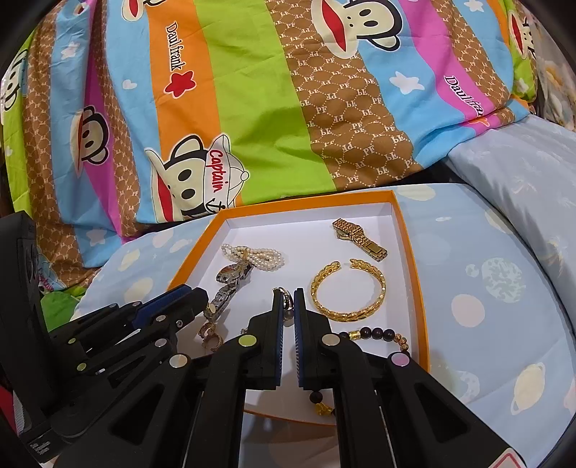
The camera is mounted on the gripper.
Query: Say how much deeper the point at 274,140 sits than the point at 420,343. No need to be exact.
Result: 0.25 m
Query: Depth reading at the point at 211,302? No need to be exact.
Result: 0.19 m
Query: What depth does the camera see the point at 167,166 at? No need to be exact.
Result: 0.35 m
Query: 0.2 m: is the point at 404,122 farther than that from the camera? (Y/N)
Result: Y
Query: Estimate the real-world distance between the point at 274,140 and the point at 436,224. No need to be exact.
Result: 0.28 m
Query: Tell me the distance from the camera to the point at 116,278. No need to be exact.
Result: 0.28 m
